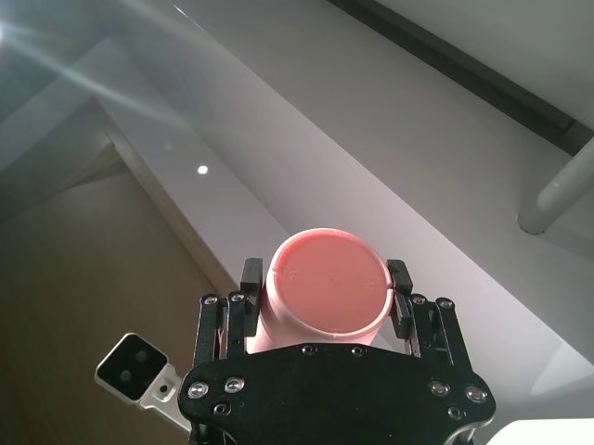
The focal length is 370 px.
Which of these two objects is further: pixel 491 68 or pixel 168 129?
pixel 168 129

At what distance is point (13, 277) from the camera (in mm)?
1307

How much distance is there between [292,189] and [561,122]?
643 mm

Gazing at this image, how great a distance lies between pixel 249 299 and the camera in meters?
0.16

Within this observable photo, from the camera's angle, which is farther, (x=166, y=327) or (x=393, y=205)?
(x=166, y=327)

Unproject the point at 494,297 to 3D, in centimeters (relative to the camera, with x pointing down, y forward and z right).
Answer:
(11.5, 59.2, 31.8)

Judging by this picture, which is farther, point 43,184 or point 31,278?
point 43,184

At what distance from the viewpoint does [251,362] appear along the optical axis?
0.377 feet

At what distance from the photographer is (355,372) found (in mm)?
112

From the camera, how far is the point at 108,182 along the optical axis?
1465mm

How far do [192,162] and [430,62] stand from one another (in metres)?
0.91

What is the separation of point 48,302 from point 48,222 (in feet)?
1.12

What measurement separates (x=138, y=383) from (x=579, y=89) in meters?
0.83

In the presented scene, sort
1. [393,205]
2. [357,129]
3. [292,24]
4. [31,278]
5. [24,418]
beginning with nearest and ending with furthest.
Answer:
[393,205] → [357,129] → [292,24] → [24,418] → [31,278]

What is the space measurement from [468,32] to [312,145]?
1.348ft

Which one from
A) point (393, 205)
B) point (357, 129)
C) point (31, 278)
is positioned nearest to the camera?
point (393, 205)

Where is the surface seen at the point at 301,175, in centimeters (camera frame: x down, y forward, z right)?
(-13.0, 94.0, 0.5)

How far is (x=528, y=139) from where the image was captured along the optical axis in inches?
29.85

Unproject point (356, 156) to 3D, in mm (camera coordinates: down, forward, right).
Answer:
(-137, 711, 112)

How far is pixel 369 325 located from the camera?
15.0 cm

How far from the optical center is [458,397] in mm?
105

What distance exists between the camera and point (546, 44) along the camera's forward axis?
67.0 centimetres

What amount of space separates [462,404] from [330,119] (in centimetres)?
71.8
